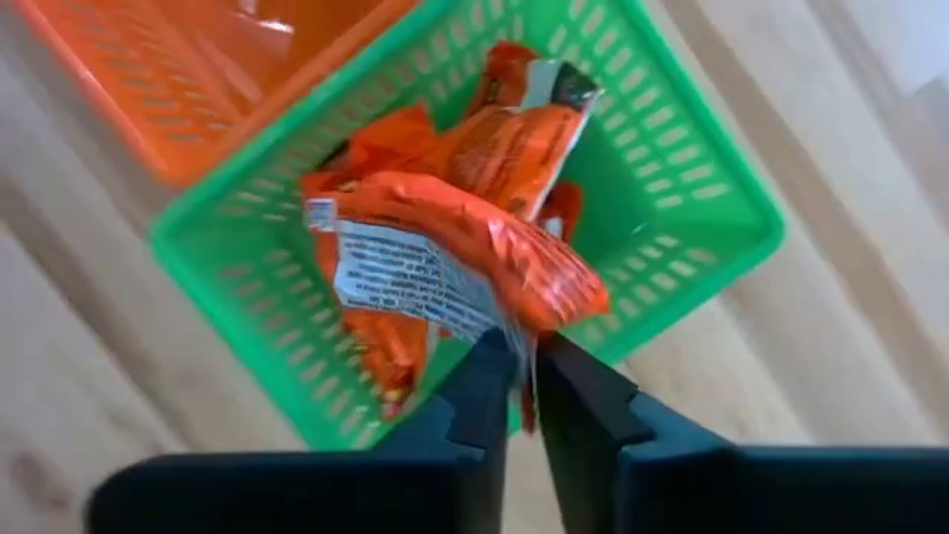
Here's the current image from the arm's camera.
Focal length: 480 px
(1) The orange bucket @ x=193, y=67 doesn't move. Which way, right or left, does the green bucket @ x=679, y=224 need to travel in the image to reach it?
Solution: Left
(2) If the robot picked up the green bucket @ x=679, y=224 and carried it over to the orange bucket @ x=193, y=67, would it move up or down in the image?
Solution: Up
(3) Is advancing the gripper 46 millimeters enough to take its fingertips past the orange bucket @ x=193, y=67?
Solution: No
